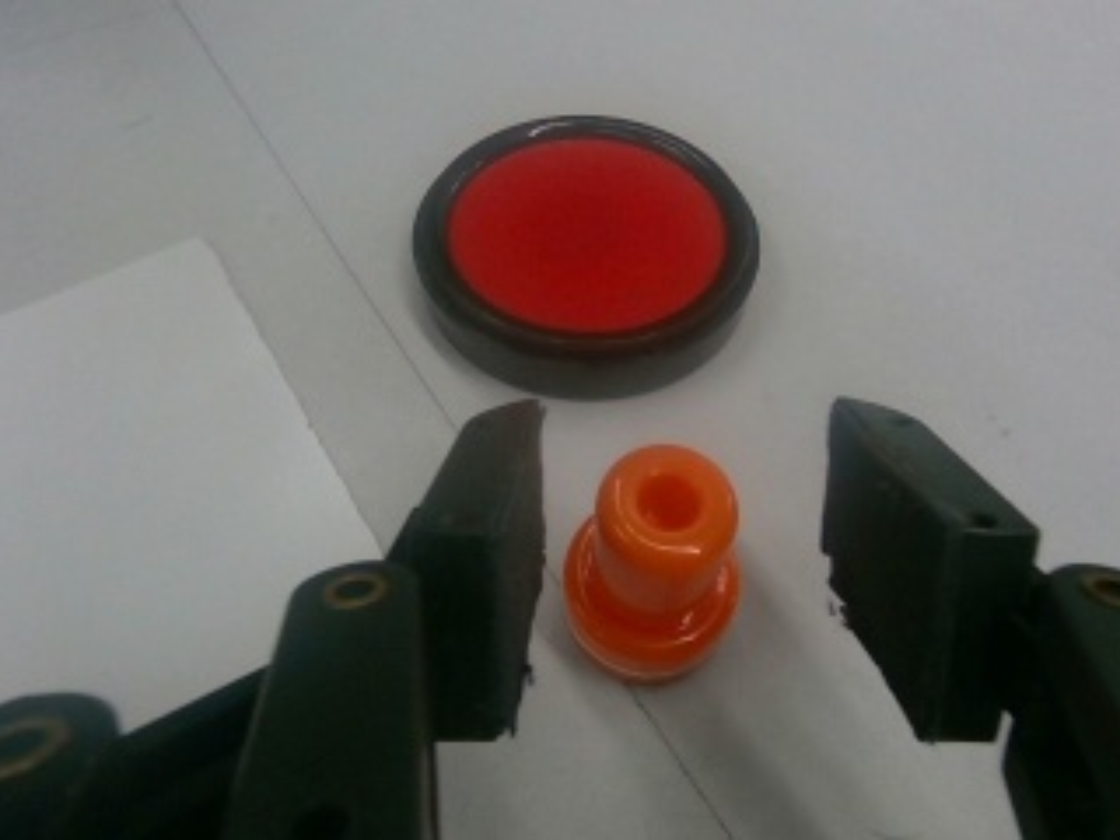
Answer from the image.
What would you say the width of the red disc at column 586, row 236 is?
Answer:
From the image, the width of the red disc at column 586, row 236 is estimated at 2.1 in.
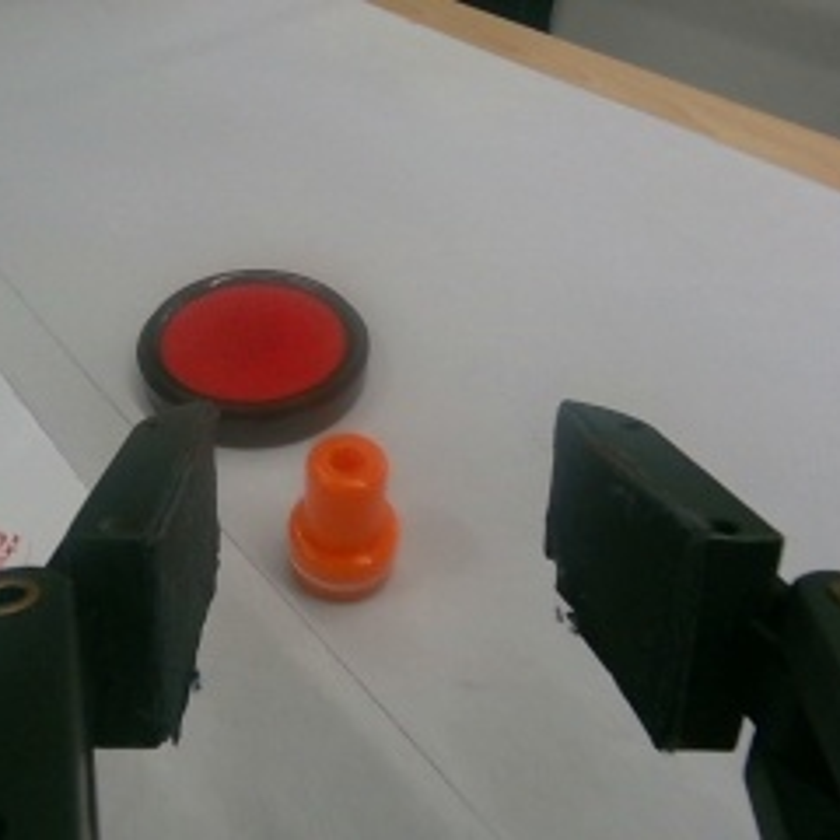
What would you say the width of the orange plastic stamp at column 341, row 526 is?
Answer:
From the image, the width of the orange plastic stamp at column 341, row 526 is estimated at 0.9 in.
